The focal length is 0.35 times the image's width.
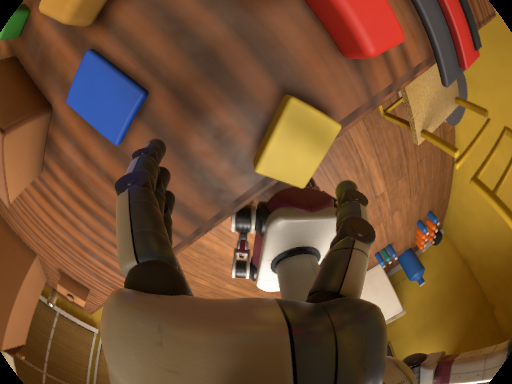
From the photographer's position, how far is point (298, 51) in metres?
0.130

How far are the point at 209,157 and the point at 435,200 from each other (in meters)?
2.585

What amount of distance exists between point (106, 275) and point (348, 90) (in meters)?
0.617

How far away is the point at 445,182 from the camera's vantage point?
130.0cm

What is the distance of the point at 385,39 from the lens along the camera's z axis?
0.266 feet

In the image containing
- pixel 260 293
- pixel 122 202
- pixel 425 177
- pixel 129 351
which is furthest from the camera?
pixel 260 293

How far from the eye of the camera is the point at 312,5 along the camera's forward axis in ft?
0.299

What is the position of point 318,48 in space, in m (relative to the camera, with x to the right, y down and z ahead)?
(0.059, -0.136, 0.127)

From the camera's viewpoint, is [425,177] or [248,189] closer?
[248,189]

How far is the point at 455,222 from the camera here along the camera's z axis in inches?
58.69

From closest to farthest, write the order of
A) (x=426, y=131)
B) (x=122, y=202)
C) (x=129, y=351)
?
1. (x=129, y=351)
2. (x=122, y=202)
3. (x=426, y=131)

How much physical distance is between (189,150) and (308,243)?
20.68 inches

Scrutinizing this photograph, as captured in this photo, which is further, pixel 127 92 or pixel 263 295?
pixel 263 295

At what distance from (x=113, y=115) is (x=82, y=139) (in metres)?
0.078

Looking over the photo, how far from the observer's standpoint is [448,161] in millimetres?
1128

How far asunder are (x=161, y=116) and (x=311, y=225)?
0.496 m

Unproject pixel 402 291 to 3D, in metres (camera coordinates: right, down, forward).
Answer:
(2.418, 1.642, 1.984)

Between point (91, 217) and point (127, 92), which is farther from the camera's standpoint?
point (91, 217)

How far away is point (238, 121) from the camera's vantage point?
6.56 inches

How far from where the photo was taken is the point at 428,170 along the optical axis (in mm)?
1168

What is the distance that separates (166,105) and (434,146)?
75.37 inches

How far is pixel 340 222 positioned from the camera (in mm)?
100

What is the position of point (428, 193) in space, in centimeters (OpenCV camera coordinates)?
(188.8, 1.6, 135.2)
